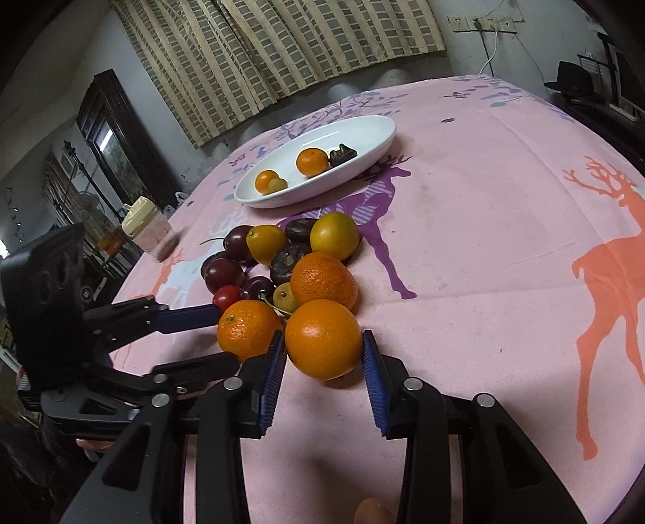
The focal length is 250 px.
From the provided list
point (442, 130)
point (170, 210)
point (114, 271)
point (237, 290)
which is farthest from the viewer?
point (114, 271)

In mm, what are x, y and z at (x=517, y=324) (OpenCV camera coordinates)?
(103, 27, 102)

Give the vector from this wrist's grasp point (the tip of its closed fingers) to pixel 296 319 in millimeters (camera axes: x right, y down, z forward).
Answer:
(-14, -16, -16)

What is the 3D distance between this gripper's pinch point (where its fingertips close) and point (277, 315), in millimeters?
47

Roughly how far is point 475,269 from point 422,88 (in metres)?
0.626

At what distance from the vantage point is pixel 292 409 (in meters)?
0.128

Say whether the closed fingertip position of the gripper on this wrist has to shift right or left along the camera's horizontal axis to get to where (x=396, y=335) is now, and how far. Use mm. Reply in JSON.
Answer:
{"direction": "right", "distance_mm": 40}

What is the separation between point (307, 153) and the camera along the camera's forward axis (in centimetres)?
29.8

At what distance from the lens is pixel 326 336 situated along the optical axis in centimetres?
10.3

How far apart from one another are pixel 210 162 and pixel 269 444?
1.555 m

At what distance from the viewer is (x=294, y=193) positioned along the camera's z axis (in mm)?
251

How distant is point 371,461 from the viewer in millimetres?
92

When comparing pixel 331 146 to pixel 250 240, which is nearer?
pixel 250 240

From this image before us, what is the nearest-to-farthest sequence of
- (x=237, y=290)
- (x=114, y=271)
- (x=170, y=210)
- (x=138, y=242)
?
(x=237, y=290)
(x=138, y=242)
(x=170, y=210)
(x=114, y=271)

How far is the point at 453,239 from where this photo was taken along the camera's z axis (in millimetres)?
160

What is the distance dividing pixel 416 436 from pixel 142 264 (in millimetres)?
606

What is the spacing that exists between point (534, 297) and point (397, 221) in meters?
0.126

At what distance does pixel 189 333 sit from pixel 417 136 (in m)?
0.382

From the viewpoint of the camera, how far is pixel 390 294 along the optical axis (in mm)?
157

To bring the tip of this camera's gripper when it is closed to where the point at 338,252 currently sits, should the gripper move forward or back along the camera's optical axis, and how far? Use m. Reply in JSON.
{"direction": "forward", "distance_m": 0.052}

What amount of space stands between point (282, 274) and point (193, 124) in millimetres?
1462

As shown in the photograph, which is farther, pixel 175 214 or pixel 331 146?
pixel 175 214

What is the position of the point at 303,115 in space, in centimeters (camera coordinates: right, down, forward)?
(-10.3, -80.3, 106.4)

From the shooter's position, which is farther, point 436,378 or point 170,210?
point 170,210

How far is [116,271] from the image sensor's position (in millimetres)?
2685

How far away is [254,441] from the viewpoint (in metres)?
0.121

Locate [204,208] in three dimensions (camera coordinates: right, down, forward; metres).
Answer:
(-0.256, -0.141, 0.476)
